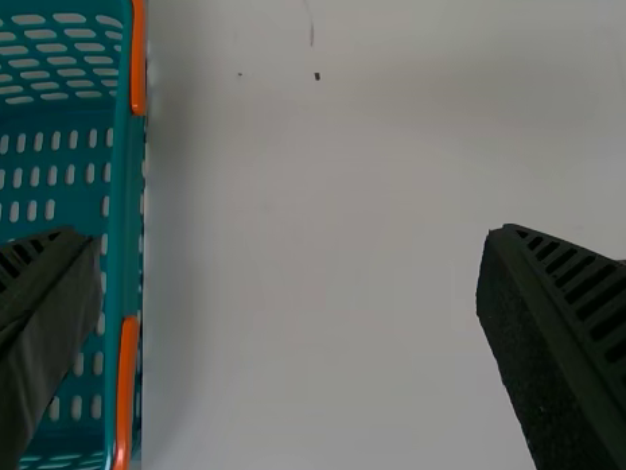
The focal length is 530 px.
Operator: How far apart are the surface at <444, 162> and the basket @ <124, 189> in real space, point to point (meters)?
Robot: Roughly 0.218 m.
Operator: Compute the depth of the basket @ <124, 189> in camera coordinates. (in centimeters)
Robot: Estimated at 31.1 cm.
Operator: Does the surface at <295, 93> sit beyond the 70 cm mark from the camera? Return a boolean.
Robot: False
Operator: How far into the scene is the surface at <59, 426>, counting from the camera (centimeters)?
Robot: Estimated at 48.3 cm.
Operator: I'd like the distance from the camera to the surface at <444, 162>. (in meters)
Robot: It's about 0.375 m away.
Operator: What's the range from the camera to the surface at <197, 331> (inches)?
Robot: Its depth is about 14.1 in.
